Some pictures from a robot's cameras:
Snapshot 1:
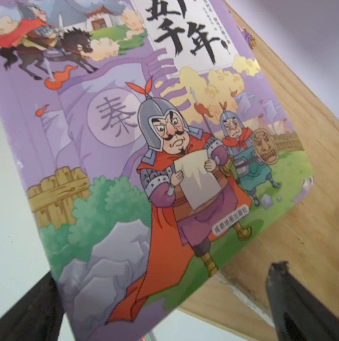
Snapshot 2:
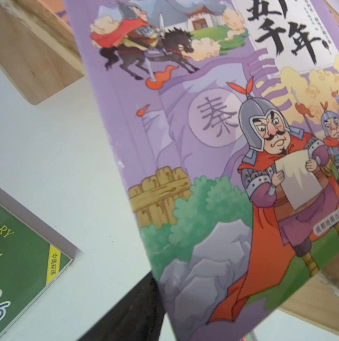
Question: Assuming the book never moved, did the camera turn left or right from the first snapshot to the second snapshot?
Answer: Left

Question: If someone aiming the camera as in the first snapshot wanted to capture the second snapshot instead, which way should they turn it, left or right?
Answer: Left

